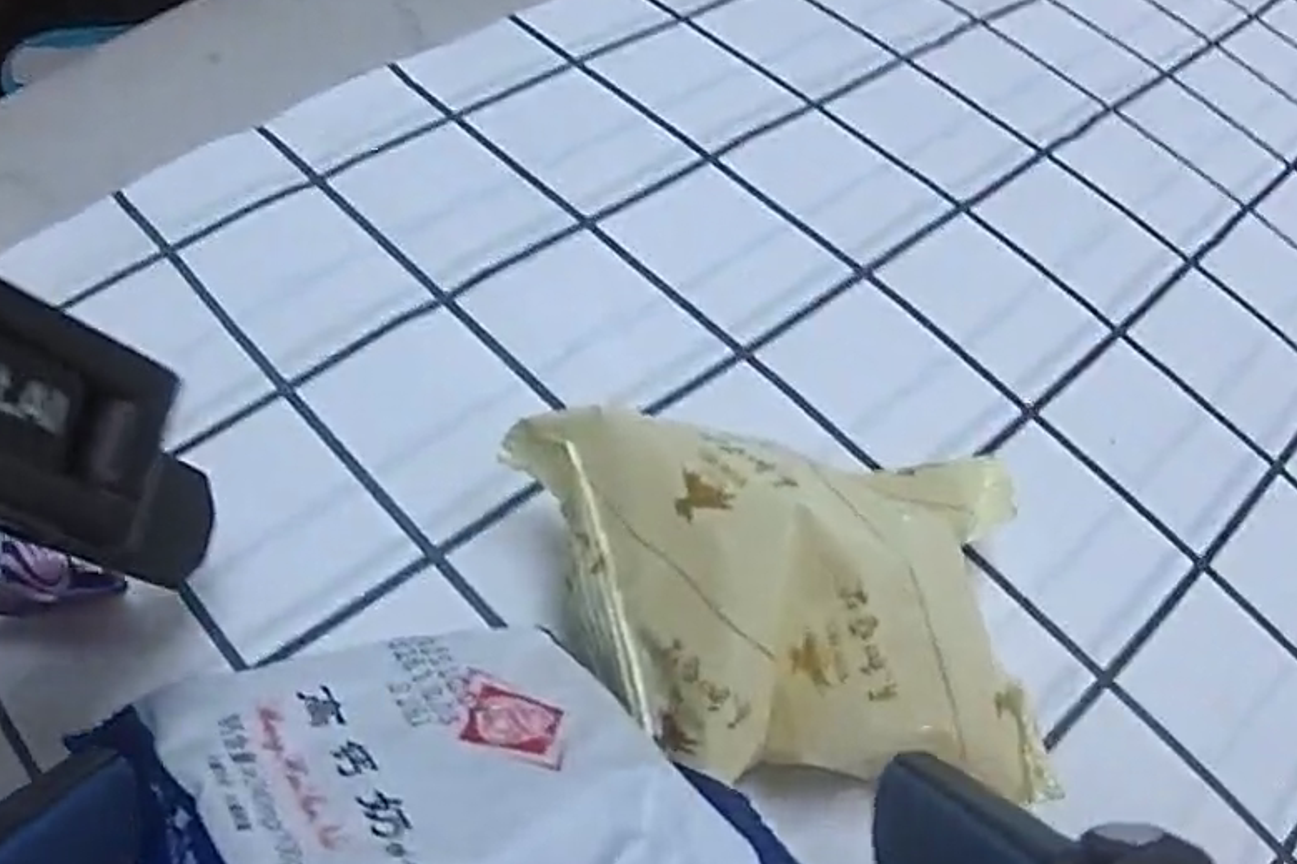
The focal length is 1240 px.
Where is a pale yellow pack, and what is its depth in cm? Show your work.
Pixel: (765, 601)
Edge pixels: (766, 761), (792, 453)
Size in pixels = sqrt((792 - 766)^2 + (761 - 453)^2) = 309 px
True size ≈ 4.5 cm
Distance = focal length * true size / size in pixels = 1240 * 4.5 / 309 = 18.1 cm
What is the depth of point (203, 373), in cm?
23.7
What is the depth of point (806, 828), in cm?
18.6
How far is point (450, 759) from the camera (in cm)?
15.0
